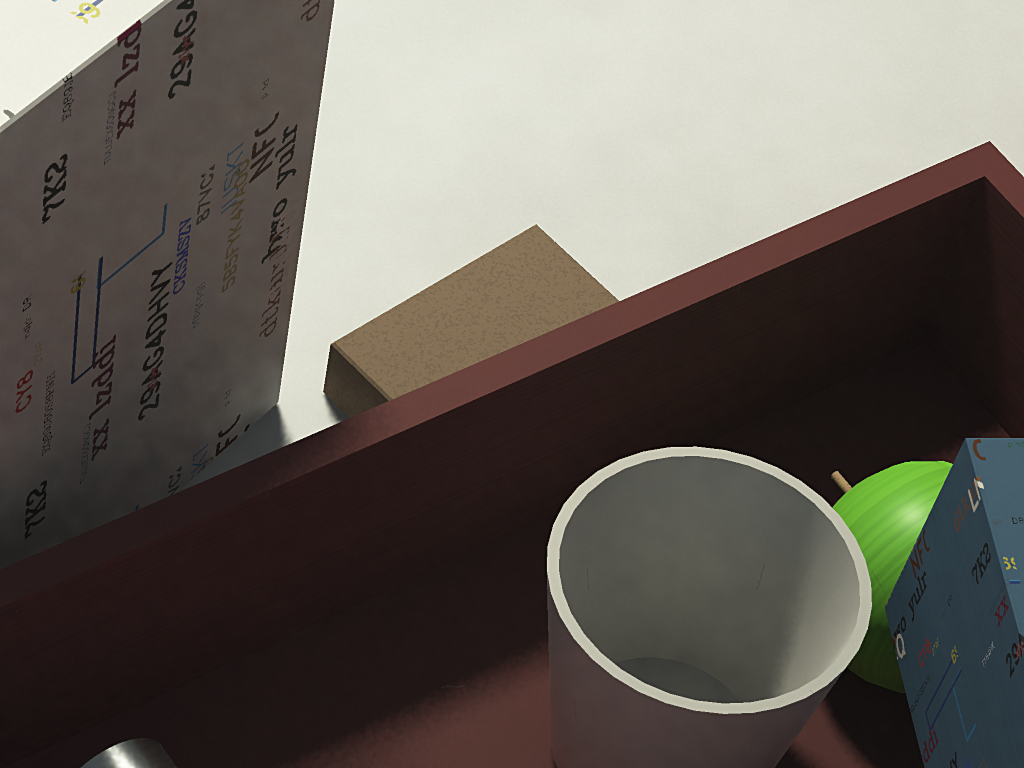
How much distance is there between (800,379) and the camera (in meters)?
1.01

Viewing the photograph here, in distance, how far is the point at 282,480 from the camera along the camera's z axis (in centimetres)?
88.4

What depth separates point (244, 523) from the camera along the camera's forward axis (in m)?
0.89

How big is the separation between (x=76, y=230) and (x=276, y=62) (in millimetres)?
73

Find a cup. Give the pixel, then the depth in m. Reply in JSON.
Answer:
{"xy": [696, 612], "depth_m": 0.938}

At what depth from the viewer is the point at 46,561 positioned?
2.816 ft

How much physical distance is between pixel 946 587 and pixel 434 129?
0.27 m

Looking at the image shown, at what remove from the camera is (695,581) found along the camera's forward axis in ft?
3.05

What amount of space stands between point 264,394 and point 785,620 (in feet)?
0.54

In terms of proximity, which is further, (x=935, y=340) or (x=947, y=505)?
(x=935, y=340)

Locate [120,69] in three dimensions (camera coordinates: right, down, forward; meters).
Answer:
(-0.088, -0.071, 0.800)

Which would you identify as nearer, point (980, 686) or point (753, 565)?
point (980, 686)

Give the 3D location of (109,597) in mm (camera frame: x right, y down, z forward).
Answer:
(-99, 52, 874)

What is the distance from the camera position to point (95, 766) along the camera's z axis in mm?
857

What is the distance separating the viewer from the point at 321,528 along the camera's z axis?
2.988 feet

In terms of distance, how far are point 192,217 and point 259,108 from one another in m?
0.03

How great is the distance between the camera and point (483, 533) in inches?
37.98
